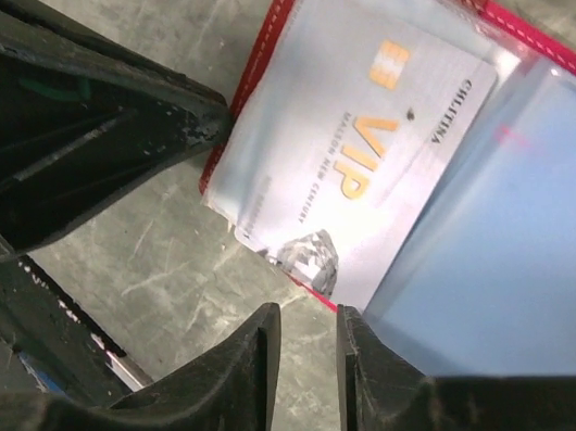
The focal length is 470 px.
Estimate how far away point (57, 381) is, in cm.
27.9
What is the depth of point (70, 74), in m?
0.12
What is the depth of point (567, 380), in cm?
3.4
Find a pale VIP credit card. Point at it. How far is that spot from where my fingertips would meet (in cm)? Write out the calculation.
Where the fingertips would meet: pixel (307, 317), depth ≈ 14.9 cm
Pale VIP credit card: pixel (389, 89), depth ≈ 13.1 cm
Forward = object depth - fingertip depth = 13.1 - 14.9 = -1.8 cm
Right of the fingertips ≈ 2.4 cm
Down from the fingertips ≈ -6.6 cm
Straight-line distance = sqrt(forward^2 + right^2 + down^2) = sqrt((-1.8)^2 + 2.4^2 + (-6.6)^2) = 7.2 cm
